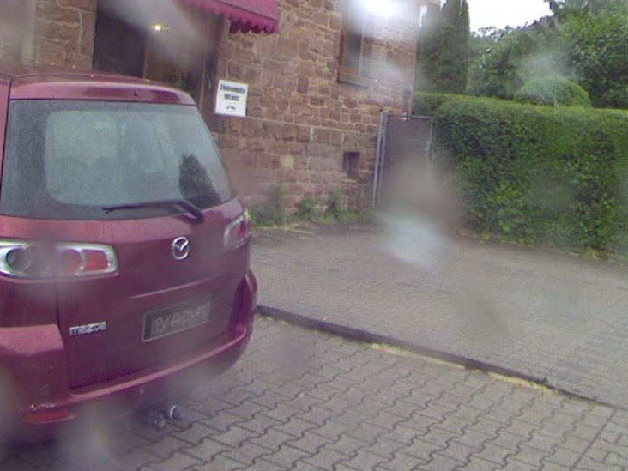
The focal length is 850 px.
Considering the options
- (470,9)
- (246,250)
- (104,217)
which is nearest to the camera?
(104,217)

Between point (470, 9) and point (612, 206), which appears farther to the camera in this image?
point (470, 9)

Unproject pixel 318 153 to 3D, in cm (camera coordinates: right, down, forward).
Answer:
(8, -117, 1250)

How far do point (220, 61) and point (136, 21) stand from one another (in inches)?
52.3

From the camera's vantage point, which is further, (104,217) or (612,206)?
(612,206)

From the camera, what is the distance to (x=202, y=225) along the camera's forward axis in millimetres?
3449

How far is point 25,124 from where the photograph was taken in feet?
9.83

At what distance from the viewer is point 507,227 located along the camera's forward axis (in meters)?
12.8

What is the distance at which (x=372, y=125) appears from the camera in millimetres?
14192

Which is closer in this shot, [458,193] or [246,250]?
[246,250]

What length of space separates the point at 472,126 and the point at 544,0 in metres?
16.1

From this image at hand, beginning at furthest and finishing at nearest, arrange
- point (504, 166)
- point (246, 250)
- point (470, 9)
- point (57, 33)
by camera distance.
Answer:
1. point (470, 9)
2. point (504, 166)
3. point (57, 33)
4. point (246, 250)

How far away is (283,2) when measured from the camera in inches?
447

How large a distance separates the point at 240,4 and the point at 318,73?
326 cm

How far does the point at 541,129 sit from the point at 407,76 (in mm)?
3235

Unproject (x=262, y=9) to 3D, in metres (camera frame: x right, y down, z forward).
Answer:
(-0.59, -2.51, 9.57)

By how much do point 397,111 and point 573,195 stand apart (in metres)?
3.80

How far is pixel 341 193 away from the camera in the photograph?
12954mm

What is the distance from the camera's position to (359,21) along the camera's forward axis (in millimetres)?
13749

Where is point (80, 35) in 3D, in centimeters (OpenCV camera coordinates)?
(-231, -191, 832)

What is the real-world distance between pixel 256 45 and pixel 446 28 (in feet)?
97.0

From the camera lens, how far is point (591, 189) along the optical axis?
1220 cm

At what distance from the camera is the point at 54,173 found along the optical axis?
3227 millimetres
